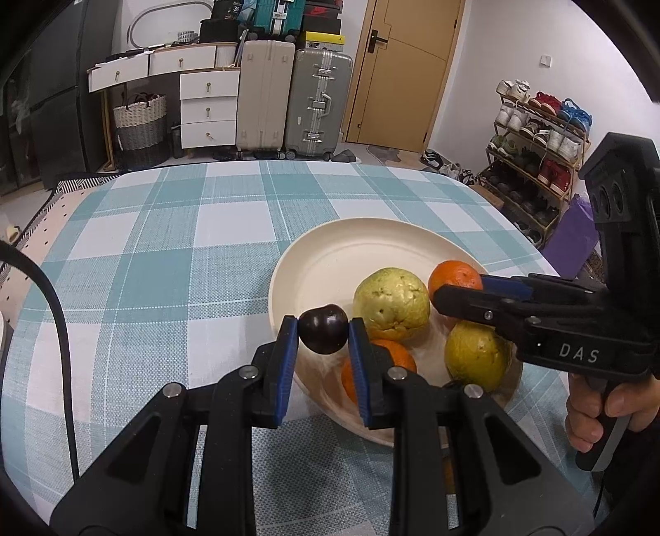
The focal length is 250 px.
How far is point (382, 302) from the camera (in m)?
0.134
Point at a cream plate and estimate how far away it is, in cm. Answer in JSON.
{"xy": [330, 263], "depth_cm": 20.6}
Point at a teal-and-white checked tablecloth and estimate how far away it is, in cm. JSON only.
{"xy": [164, 248], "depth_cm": 19.9}
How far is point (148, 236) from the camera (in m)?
0.205
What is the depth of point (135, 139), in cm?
108.1
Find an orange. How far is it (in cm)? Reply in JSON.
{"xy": [401, 356], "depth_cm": 12.2}
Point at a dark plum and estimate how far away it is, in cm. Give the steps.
Location: (323, 334)
Edges: (317, 307), (330, 354)
Span in the image = √((330 − 317)² + (354 − 307)²) = 49 px
True span ≈ 2.4 cm
Depth = focal length × true span ÷ span in the image = 250 × 2.4 ÷ 49 = 12.2 cm
